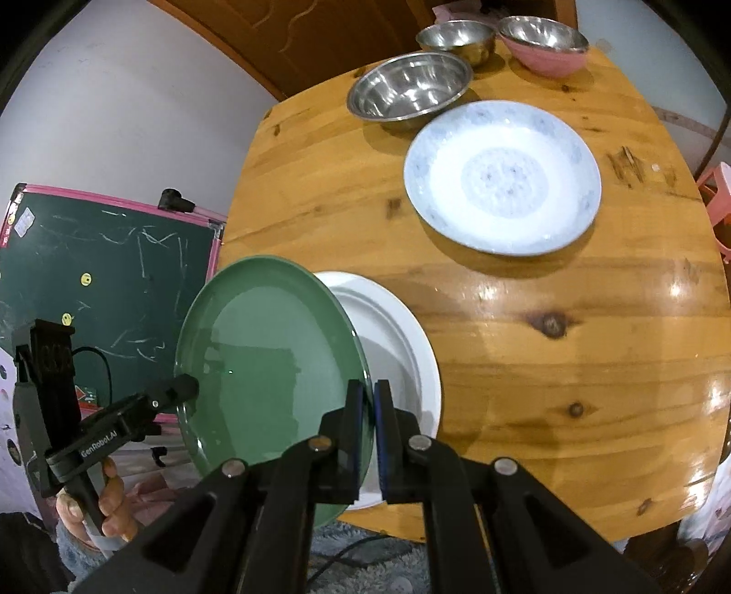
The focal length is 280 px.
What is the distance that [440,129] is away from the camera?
229mm

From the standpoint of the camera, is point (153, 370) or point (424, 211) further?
point (153, 370)

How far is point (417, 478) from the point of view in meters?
0.069

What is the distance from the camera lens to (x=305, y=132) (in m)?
0.362

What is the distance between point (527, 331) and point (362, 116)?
0.267 m

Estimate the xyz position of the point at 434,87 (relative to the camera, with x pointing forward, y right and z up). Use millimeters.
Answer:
(257, 84, 284)

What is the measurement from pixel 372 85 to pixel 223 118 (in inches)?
41.91

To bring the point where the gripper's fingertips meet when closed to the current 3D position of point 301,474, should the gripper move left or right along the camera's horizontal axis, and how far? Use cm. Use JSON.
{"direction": "left", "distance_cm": 1.8}

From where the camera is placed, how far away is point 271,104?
1138 millimetres

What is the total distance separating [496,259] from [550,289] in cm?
5.2

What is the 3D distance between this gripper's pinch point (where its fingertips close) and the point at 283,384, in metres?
0.058

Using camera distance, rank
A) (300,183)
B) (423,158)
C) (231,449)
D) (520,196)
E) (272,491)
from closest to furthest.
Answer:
1. (272,491)
2. (231,449)
3. (520,196)
4. (423,158)
5. (300,183)

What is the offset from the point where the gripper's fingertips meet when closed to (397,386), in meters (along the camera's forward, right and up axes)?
(0.095, 0.024, -0.022)

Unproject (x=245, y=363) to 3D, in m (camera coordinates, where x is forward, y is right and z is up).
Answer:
(0.170, -0.080, -0.032)

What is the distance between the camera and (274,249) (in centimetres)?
33.3

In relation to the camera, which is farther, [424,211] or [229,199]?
[229,199]

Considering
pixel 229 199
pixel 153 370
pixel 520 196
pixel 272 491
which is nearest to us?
pixel 272 491

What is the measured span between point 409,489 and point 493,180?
250 mm

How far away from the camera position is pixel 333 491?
0.212 ft

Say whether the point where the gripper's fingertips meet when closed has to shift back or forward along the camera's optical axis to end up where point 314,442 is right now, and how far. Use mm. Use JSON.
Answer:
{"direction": "back", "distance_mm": 49}

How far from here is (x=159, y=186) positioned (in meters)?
0.702

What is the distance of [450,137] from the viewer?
233 mm

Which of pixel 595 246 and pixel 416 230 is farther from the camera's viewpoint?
pixel 416 230

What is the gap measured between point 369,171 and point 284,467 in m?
0.303

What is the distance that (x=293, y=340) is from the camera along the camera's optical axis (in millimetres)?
154

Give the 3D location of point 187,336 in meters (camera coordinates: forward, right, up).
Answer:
(0.182, -0.137, -0.017)

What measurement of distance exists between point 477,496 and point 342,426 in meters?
0.050
